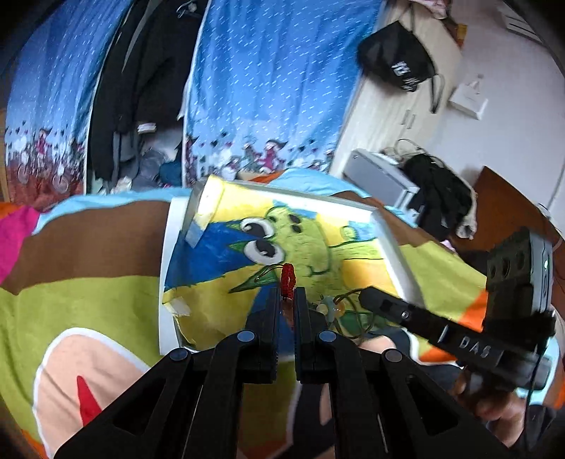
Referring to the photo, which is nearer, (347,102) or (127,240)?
(127,240)

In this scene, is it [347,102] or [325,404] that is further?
[347,102]

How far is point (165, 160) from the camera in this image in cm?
102.9

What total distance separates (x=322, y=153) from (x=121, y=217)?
81.1 cm

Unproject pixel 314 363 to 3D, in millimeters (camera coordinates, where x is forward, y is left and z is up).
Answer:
(69, -11, -45)

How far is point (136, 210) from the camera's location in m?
0.271

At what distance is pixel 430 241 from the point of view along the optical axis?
1.653ft

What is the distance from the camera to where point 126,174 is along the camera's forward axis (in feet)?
2.697

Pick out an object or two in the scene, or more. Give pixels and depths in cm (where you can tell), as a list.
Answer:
- white box (385, 233): 39.3 cm
- wooden headboard (512, 201)
- pale green bead (330, 307)
- colourful bedspread (88, 300)
- red cord bracelet (288, 279)

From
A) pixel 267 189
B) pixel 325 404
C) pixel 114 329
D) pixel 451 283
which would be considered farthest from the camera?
pixel 451 283

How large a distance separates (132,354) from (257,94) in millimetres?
840

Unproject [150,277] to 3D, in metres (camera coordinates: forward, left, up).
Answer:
(0.207, 0.150, -0.045)

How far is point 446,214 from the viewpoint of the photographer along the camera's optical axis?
0.721 m

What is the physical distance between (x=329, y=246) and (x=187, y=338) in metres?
0.255

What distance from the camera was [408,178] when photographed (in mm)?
784

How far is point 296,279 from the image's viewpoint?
0.283 m

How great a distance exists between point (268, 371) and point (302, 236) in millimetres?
281

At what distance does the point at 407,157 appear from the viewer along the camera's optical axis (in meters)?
0.897
